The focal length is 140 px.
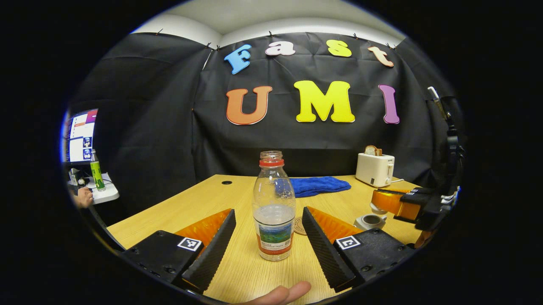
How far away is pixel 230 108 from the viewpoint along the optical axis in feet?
2.421

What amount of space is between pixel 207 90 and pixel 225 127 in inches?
13.87

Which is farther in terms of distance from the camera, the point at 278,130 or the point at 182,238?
the point at 278,130

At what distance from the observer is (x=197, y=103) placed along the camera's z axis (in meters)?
0.736

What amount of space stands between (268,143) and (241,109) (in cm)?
28.4

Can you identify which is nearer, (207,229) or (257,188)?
(207,229)

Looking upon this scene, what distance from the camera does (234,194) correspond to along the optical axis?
476 mm

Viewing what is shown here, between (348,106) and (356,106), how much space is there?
5.7 cm

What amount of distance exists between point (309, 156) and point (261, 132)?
11.43 inches

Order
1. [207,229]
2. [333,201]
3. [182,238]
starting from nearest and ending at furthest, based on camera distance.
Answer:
[182,238] → [207,229] → [333,201]

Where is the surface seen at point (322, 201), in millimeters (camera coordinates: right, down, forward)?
(173, 178, 407)

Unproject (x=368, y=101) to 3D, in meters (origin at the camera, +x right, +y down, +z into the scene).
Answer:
(0.566, -0.360, 0.582)

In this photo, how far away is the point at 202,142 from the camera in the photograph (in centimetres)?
76.8

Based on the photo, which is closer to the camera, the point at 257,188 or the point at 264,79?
the point at 257,188

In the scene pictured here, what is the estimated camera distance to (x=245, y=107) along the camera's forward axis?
2.394ft

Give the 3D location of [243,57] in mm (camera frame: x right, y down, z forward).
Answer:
(-203, -812, 735)

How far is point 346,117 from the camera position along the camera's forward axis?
621 millimetres

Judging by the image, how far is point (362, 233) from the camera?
0.067 metres

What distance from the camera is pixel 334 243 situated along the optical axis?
0.068 m

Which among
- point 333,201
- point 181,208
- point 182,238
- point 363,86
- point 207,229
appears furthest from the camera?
point 363,86

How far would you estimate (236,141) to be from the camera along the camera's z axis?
73.0cm

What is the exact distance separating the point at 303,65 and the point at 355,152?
26.14 inches

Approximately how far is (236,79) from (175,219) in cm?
90.3
